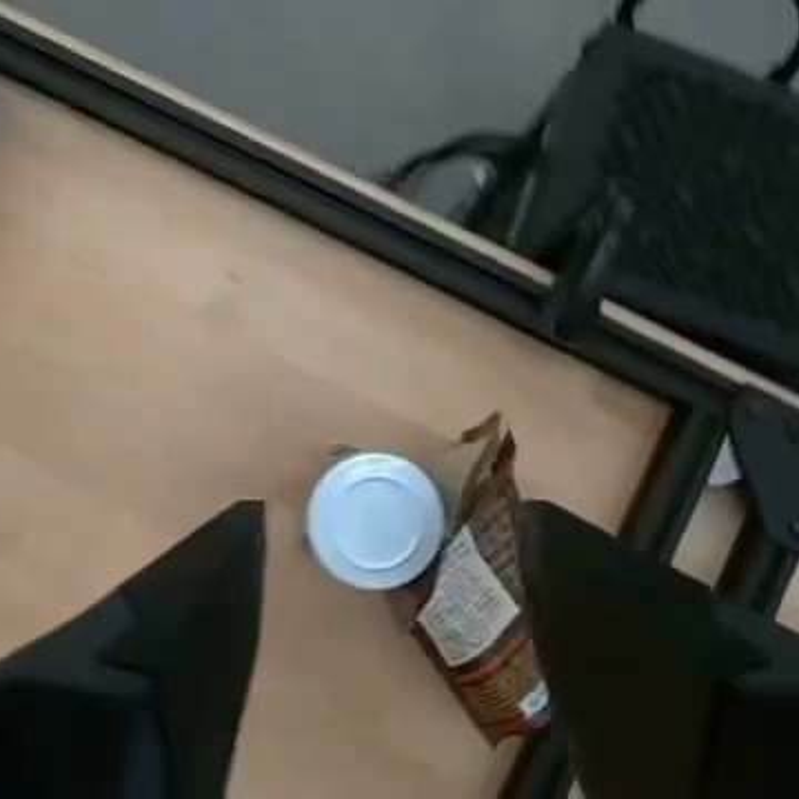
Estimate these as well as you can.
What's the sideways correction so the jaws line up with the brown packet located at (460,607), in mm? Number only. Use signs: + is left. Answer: -46
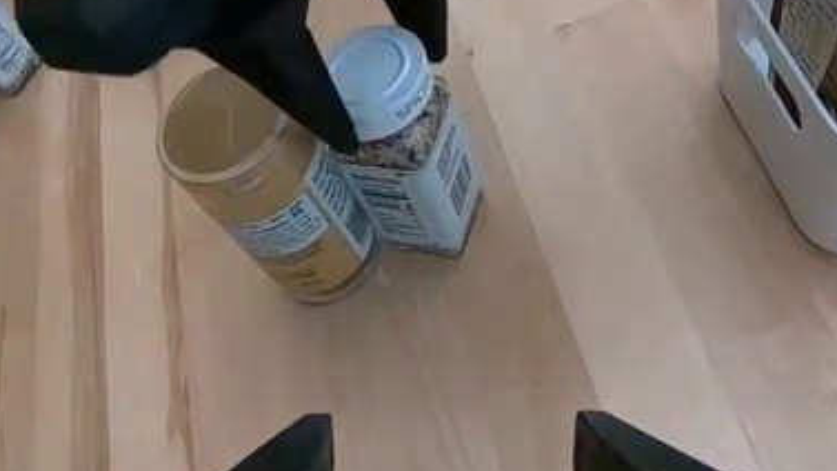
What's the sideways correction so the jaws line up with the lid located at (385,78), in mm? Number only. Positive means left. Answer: +11
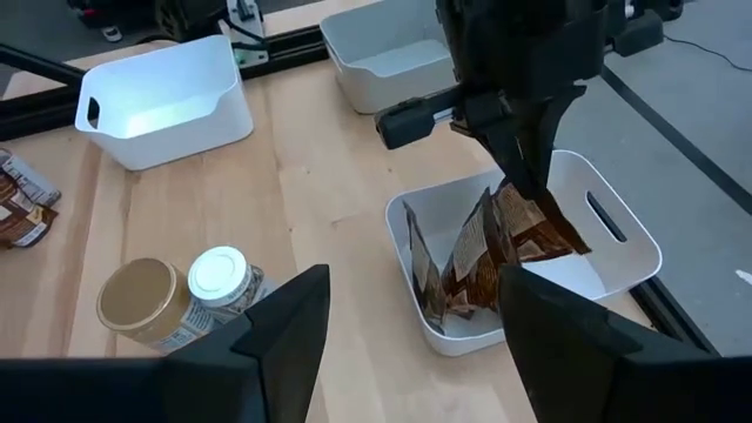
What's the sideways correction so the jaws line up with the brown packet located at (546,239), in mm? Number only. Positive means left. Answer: -118
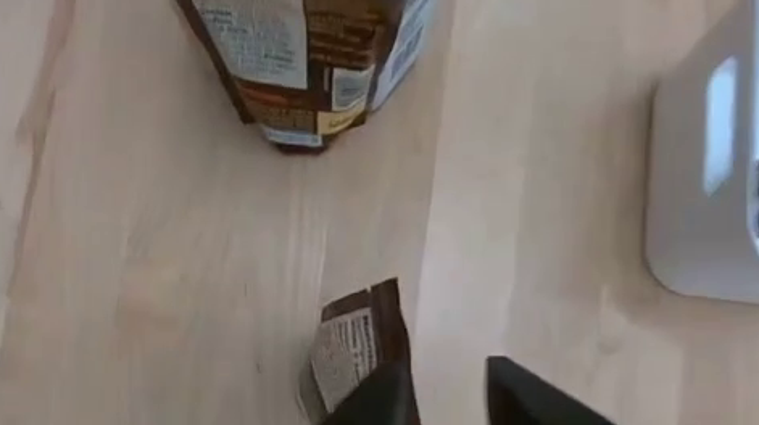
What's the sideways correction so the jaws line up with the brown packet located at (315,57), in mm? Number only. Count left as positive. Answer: +37
